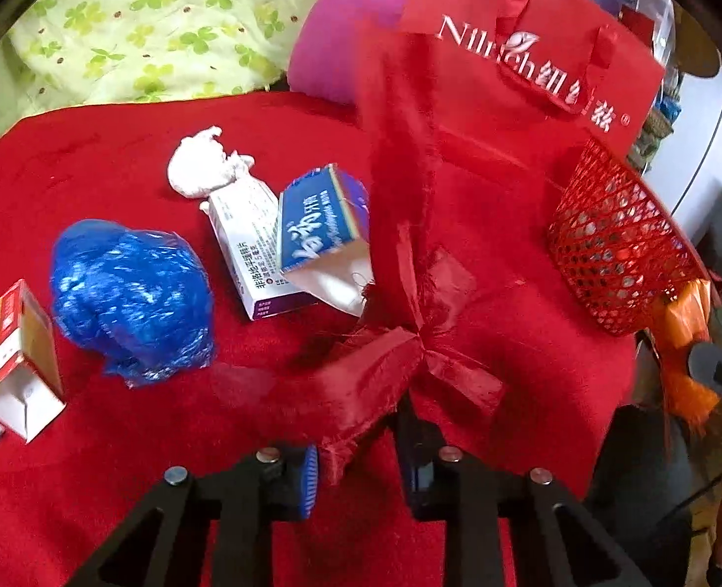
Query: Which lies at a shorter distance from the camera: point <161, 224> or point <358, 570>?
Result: Point <358, 570>
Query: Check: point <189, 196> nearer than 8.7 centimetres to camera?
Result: No
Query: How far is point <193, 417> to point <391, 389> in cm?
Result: 8.6 centimetres
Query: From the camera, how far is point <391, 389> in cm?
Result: 10.4 centimetres
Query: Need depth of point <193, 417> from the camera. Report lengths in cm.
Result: 10.9 centimetres
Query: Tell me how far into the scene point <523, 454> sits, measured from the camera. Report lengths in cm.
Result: 12.5 centimetres
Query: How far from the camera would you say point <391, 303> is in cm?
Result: 11.1 centimetres
